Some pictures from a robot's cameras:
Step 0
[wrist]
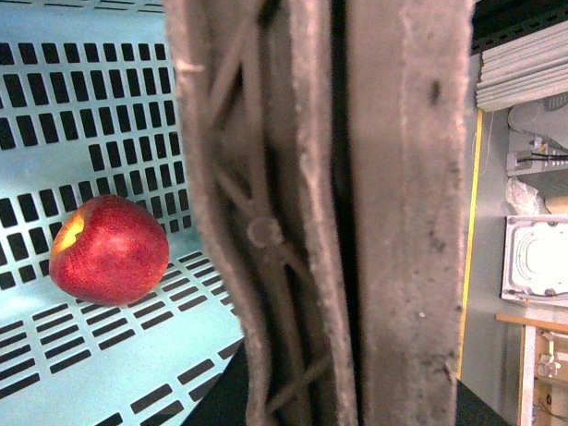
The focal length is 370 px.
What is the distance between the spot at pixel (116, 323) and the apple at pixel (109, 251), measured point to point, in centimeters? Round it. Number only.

5

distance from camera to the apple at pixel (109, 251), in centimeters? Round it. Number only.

24

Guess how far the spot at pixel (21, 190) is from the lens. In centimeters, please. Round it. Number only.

24

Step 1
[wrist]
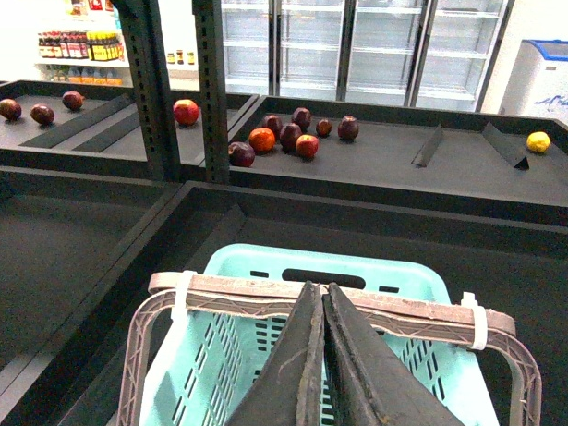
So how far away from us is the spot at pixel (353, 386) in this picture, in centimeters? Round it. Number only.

7

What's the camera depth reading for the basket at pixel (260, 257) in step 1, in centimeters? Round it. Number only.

48

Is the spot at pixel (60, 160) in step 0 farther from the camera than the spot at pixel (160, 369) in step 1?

no

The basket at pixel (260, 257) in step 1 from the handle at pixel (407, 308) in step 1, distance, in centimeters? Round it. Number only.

26

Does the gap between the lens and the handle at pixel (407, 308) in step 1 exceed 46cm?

no

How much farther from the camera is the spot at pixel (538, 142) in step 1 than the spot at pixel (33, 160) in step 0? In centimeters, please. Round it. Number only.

105

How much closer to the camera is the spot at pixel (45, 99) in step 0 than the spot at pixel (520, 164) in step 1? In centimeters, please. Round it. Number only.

96

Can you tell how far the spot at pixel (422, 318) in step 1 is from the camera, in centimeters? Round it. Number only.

25

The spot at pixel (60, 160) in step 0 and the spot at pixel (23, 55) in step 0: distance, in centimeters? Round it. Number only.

7

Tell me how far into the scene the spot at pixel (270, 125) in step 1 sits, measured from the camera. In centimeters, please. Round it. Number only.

135

